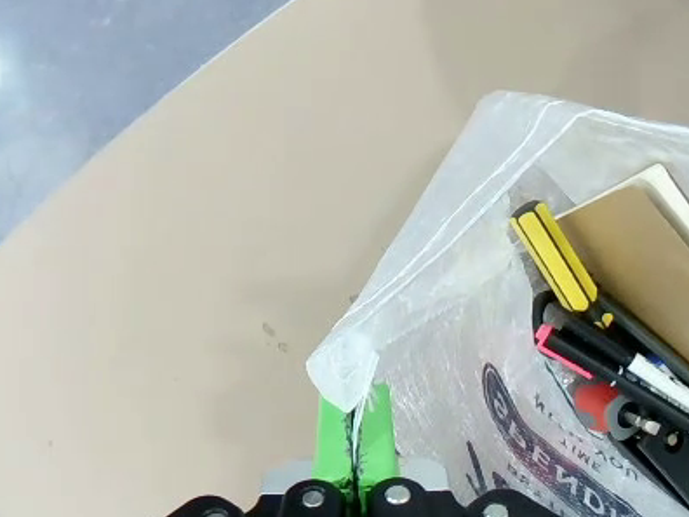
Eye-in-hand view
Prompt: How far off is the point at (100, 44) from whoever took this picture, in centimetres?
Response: 141.4cm

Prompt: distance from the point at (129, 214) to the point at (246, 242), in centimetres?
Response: 8.6cm

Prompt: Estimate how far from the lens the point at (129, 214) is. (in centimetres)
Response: 40.7cm

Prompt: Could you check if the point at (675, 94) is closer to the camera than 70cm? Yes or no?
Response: yes

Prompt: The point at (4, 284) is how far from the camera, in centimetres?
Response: 42.3cm

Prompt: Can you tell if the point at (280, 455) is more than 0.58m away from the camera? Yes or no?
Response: no

